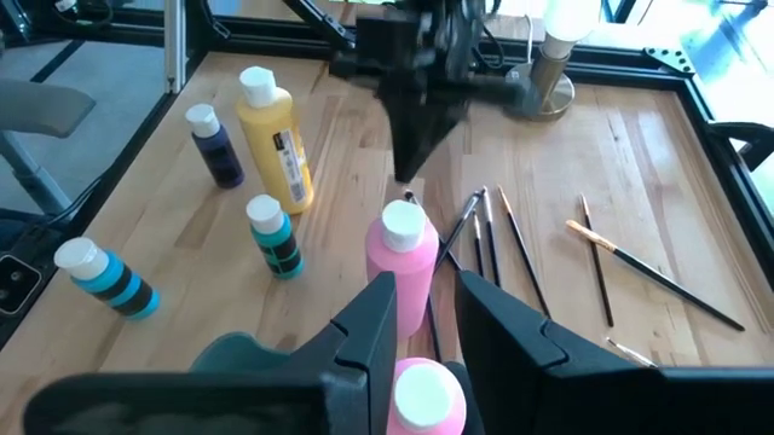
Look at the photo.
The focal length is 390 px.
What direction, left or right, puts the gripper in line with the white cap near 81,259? Going by the photo, left.
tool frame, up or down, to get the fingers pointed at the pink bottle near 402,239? Go down.
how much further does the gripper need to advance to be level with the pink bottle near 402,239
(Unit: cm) 12.3 cm or so.
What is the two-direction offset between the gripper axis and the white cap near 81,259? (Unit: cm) It's 24.6 cm left and 7.6 cm down in the gripper's frame.
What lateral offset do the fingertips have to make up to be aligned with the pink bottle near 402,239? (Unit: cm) Roughly 0.7 cm left.
